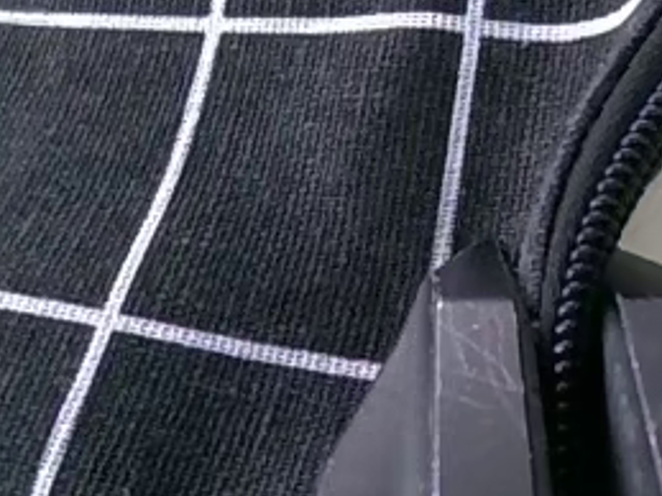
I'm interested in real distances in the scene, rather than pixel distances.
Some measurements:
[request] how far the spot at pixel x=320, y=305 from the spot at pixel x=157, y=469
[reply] 2.4 centimeters.
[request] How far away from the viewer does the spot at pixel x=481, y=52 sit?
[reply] 11.6 centimeters.
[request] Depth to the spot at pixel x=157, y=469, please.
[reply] 11.0 centimeters.
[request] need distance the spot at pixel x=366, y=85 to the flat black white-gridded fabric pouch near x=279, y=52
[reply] 1.5 centimeters.
